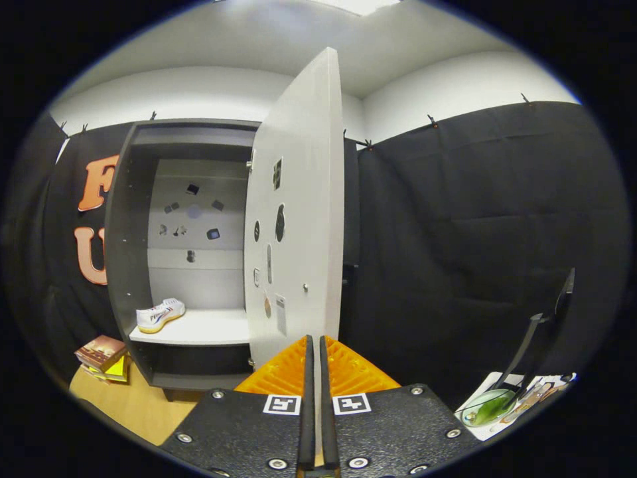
hey which is further back, pixel (x=214, y=202) or pixel (x=190, y=102)
pixel (x=190, y=102)

Which has more distance from the camera: pixel (x=449, y=149) or pixel (x=213, y=123)?
pixel (x=449, y=149)

Looking at this photo, what's the depth of pixel (x=464, y=301), in centimeters? Digits only.
75.2

How much farther from the camera is pixel (x=368, y=88) than pixel (x=384, y=240), in centimeters? Digits only.
46.4

How much is the distance from pixel (x=449, y=149) to pixel (x=213, y=123), in centimeters? Digits only.
101.2

If you stretched a string from pixel (x=464, y=301) straight to pixel (x=368, y=88), how long would it be, in centimeters? Digits only.
223.7

